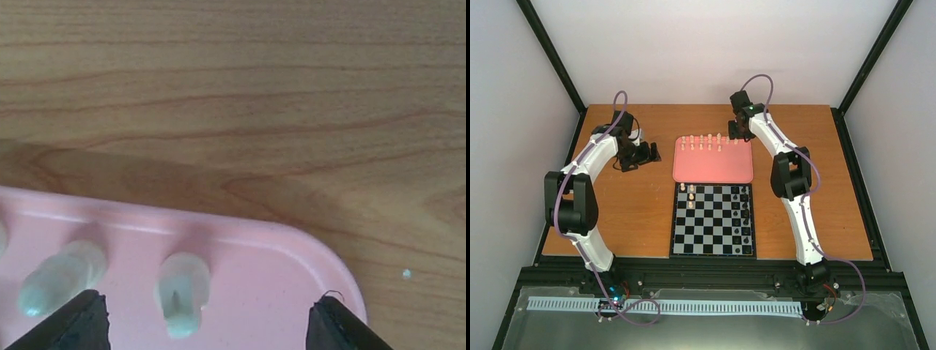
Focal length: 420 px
What depth would a depth sensor at the camera report for the spot at <371, 153>, in cm? Number only. 14.7
I want to know how far the spot at <340, 9> is from the spot at <2, 142>. [cm] Number only. 12.7
Say the depth of the spot at <447, 29>. [cm] Number only. 14.8
What depth does the camera see the spot at <230, 243> at, in cm? Number only. 14.2
Any idea how far the spot at <230, 243> is from the spot at <371, 153>, in cm? Number only. 5.7
Q: distance between the spot at <334, 218> and the spot at <447, 29>, in cm? Number only. 7.6
Give me the depth of the spot at <334, 218>. [cm] Number only. 14.7
